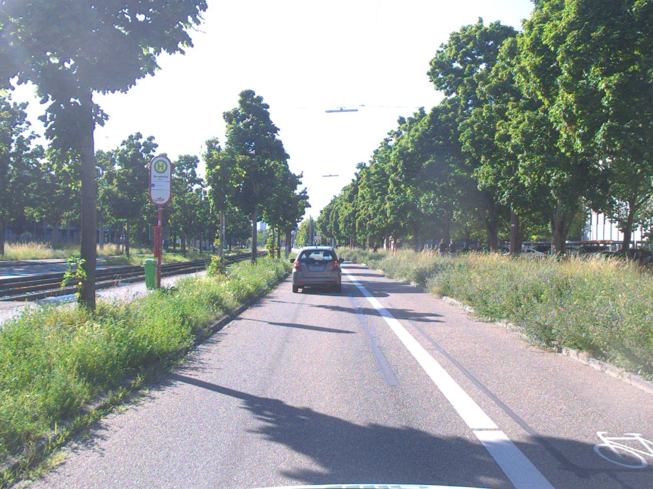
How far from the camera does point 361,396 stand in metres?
6.87

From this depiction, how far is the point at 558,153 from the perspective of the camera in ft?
92.9

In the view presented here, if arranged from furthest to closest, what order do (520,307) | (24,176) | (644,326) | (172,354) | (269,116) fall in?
(24,176) > (269,116) > (520,307) > (172,354) > (644,326)

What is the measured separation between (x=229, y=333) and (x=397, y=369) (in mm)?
4333

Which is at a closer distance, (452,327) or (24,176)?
(452,327)

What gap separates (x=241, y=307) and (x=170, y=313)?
553cm

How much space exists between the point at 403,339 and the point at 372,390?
4063 millimetres

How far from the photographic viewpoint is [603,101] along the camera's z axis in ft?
55.8

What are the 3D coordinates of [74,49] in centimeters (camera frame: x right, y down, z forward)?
(-311, -229, 818)

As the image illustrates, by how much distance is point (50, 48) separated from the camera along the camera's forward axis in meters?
8.20

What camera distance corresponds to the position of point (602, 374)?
7926 millimetres

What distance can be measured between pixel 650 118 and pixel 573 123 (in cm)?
241

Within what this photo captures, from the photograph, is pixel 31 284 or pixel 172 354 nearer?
pixel 172 354

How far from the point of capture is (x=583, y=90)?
17574mm

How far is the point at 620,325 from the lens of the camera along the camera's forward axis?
7.33 meters

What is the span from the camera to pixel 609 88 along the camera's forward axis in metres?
16.7

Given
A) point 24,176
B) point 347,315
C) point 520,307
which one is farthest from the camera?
point 24,176

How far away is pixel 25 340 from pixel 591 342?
6824 millimetres

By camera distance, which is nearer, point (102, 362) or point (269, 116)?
point (102, 362)

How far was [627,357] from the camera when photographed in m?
7.60

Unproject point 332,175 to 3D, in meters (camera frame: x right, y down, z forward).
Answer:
(0.53, -6.27, 63.19)

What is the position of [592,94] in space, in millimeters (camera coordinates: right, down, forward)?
(7195, -3859, 17625)

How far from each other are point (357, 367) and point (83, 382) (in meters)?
3.38
